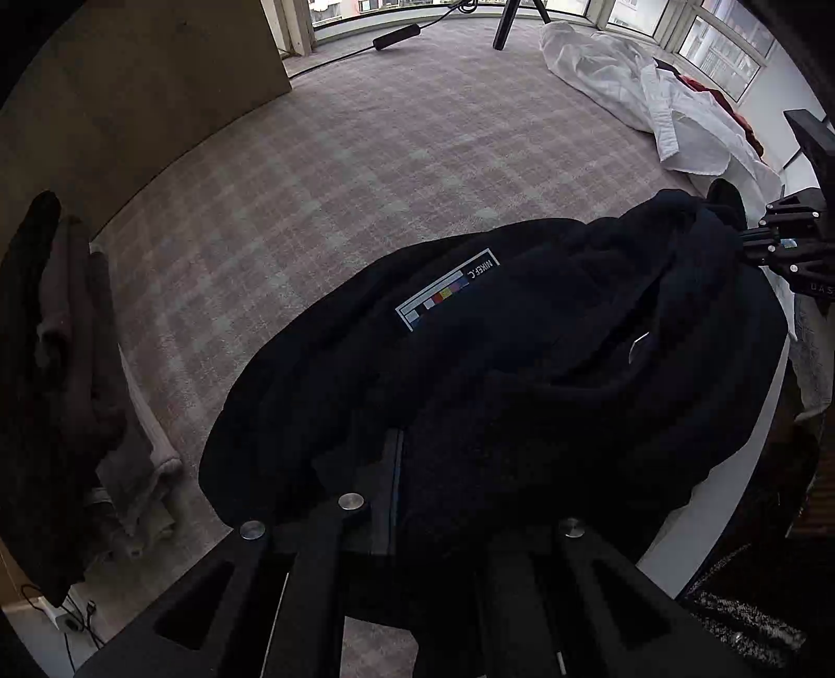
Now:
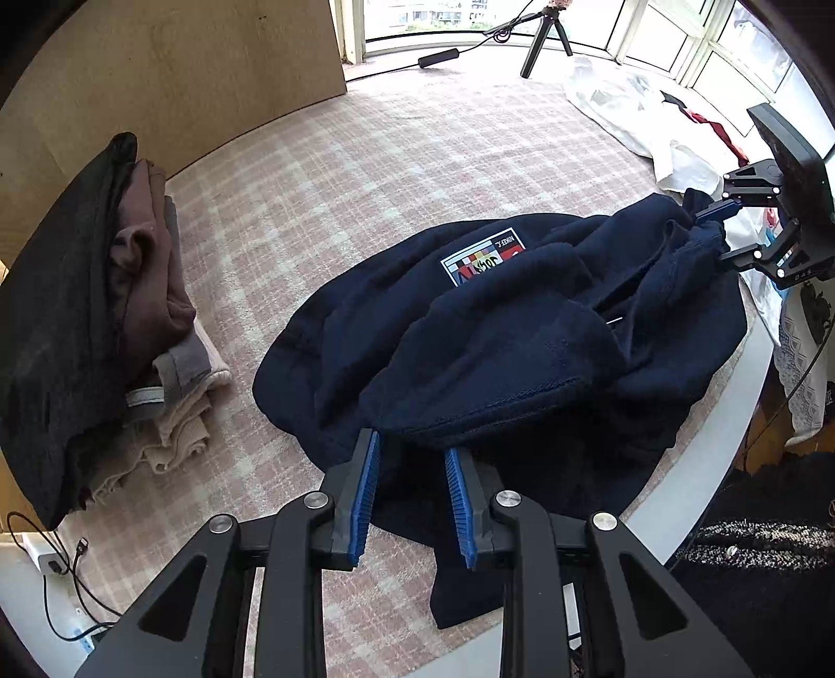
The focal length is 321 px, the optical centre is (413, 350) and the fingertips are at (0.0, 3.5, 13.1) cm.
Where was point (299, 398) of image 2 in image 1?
[245, 487]
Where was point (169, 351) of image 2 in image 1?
[108, 455]
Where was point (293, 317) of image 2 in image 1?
[232, 390]
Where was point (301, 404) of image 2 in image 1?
[249, 494]
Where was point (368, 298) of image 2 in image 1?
[309, 365]
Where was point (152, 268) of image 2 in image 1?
[73, 366]
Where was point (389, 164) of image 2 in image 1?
[334, 172]
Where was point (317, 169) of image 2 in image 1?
[253, 191]
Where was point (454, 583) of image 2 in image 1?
[434, 661]
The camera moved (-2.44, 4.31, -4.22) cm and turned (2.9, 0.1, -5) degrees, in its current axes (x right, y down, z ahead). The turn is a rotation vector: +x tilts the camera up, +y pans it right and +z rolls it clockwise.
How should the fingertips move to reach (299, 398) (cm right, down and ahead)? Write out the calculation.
In image 1: (245, 487)
Lens distortion: too large to triangulate
Depth: about 17.7 cm
Right of the camera: about -6.7 cm
Down from the camera: about 2.8 cm
From the fingertips = (right, down, depth) - fingertips = (-6.7, 2.8, 17.7) - (0.0, 3.5, 13.1) = (-6.7, -0.7, 4.6) cm
Between the fingers? no
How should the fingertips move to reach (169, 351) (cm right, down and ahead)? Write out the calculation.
In image 1: (108, 455)
Lens distortion: too large to triangulate
Depth: about 14.9 cm
Right of the camera: about -14.4 cm
Down from the camera: about 0.1 cm
From the fingertips = (right, down, depth) - fingertips = (-14.4, 0.1, 14.9) - (0.0, 3.5, 13.1) = (-14.4, -3.4, 1.8) cm
Between the fingers? no
